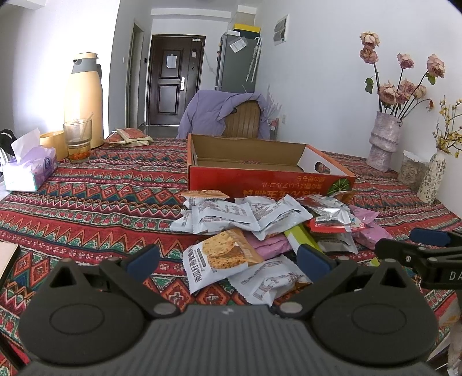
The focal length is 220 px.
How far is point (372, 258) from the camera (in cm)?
26.6
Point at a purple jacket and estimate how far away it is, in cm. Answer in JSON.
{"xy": [206, 112], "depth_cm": 121.9}
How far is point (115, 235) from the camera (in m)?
0.25
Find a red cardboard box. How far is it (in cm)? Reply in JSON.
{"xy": [279, 174], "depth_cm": 34.2}
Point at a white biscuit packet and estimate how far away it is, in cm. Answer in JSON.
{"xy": [212, 217], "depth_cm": 25.4}
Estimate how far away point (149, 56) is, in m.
3.74
